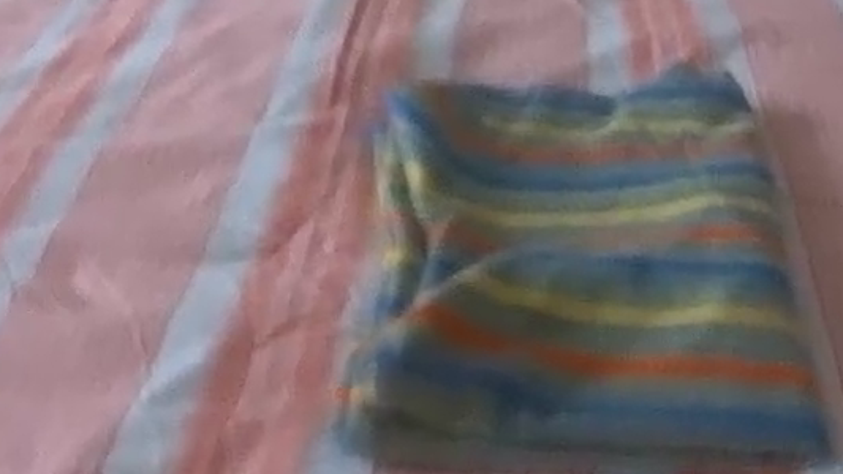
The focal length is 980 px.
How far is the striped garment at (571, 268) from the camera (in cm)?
43.0
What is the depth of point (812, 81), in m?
0.566
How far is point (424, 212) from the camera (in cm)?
44.8
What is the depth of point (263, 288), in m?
0.444
